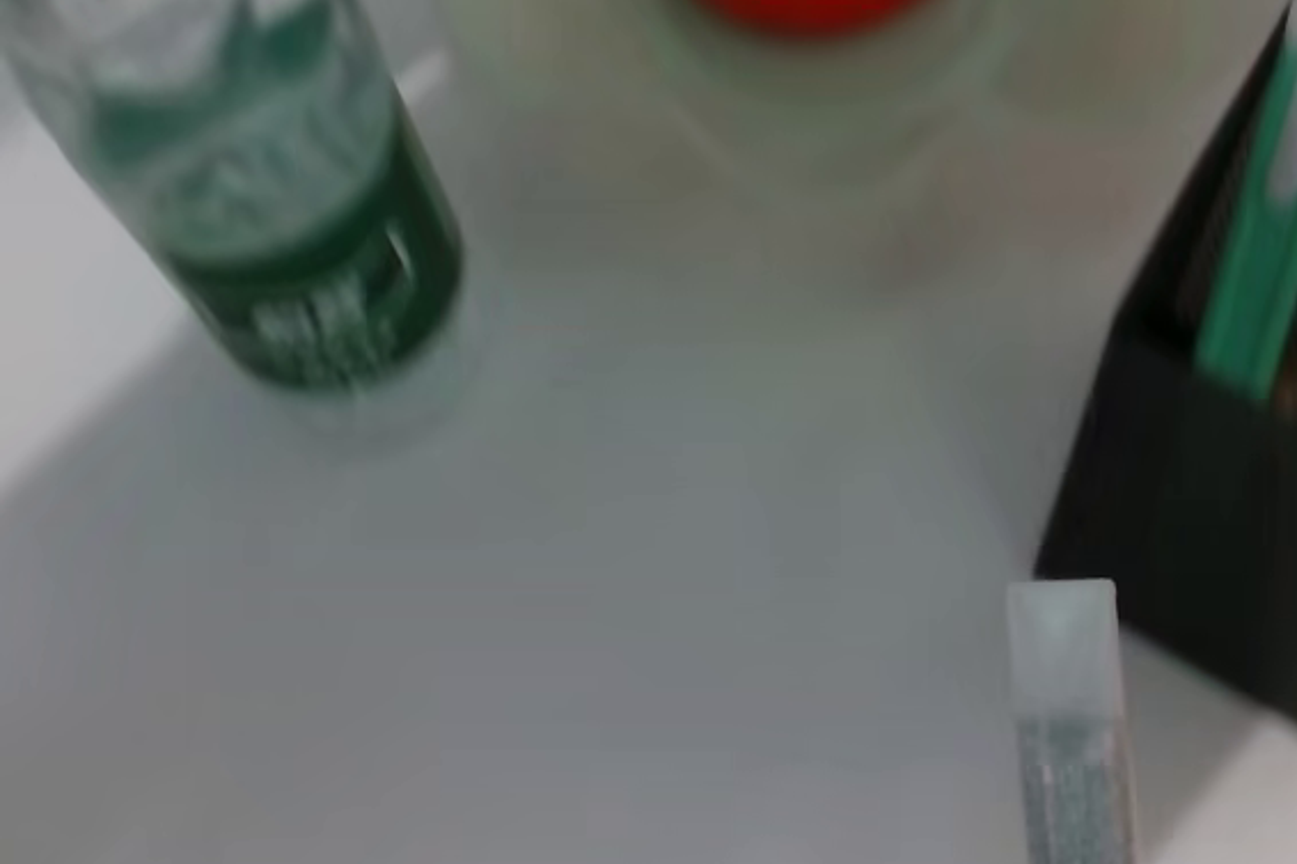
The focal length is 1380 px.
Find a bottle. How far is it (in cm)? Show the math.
Position in the image: (191, 46)
Edge pixels: (74, 163), (360, 12)
Size in the image = sqrt((360 - 74)**2 + (163 - 12)**2) = 323 px
True size ~ 5.5 cm
Distance from the camera = focal length * true size / size in the image = 1380 * 5.5 / 323 = 23.5 cm
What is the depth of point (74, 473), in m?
0.338
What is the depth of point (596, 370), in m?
0.340
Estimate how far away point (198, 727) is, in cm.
30.7
